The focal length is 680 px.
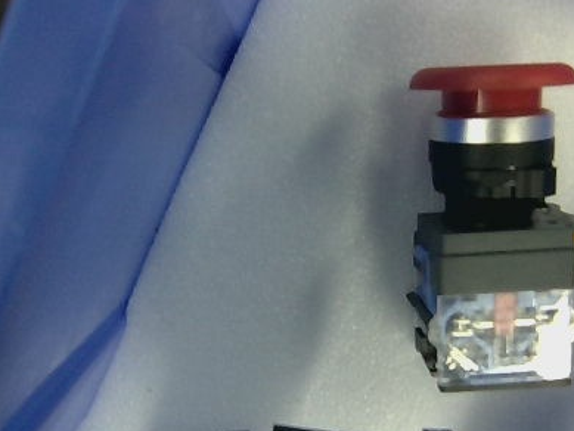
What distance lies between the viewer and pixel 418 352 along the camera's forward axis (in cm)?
19.0

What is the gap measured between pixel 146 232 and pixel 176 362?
4.6 centimetres

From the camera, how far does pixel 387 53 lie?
0.631 feet

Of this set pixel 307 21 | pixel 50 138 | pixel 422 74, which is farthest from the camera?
pixel 307 21

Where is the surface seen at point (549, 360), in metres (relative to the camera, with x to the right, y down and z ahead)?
(0.067, 0.037, 0.172)

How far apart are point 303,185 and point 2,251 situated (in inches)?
4.76

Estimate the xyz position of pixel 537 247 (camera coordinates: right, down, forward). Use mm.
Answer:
(61, 8, 167)

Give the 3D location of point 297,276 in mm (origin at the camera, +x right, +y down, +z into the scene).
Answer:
(3, 18, 201)

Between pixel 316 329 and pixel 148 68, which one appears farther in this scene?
pixel 316 329

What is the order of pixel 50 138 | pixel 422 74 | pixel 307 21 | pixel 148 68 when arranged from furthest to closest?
pixel 307 21 → pixel 422 74 → pixel 148 68 → pixel 50 138

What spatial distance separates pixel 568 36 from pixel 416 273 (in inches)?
3.13

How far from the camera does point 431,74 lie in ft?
0.54

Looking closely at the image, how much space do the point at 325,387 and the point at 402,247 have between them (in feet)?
0.16

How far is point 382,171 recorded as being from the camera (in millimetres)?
197

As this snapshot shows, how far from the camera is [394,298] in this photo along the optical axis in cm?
20.2

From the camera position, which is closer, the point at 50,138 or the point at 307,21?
the point at 50,138

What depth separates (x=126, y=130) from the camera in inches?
4.30

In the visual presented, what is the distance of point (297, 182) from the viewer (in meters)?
0.20

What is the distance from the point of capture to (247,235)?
0.20 meters

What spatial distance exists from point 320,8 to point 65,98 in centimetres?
12.3

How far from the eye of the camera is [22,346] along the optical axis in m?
0.10

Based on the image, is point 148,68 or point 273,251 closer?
point 148,68
